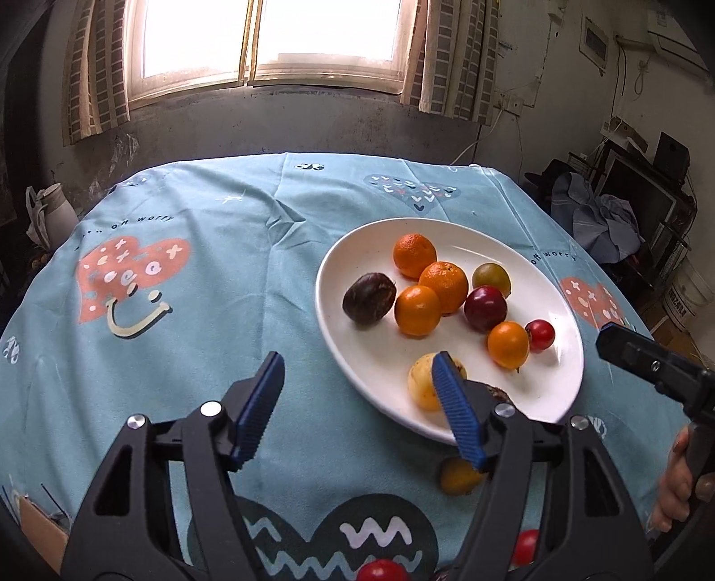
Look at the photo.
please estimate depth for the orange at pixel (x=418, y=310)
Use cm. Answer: approximately 20.4 centimetres
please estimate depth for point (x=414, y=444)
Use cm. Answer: approximately 15.9 centimetres
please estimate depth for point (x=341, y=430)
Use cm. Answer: approximately 16.2 centimetres
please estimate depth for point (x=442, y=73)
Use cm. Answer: approximately 60.2 centimetres
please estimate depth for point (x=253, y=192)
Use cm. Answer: approximately 34.9 centimetres
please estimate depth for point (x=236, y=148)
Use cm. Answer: approximately 84.0 centimetres
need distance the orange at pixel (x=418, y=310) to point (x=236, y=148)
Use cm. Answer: approximately 96.2 centimetres
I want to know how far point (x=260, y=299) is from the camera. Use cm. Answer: approximately 22.9 centimetres
